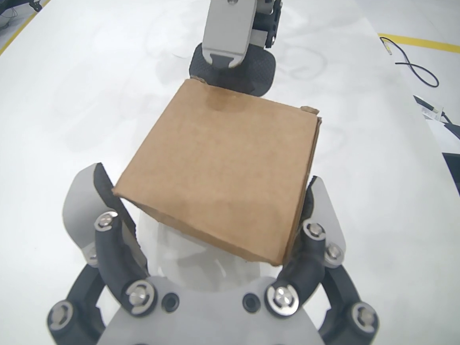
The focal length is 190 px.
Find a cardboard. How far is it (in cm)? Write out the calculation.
Location: (220, 169)
Opposite edges: (139, 149), (304, 190)
Apparent size = √((304 - 139)² + (190 - 149)²) = 170 px
Physical size ≈ 8.2 cm
Distance from the camera = focal length × physical size / apparent size = 190 × 8.2 / 170 = 9.2 cm
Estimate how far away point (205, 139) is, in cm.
9.4
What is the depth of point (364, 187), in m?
0.168
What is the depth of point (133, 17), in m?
0.295
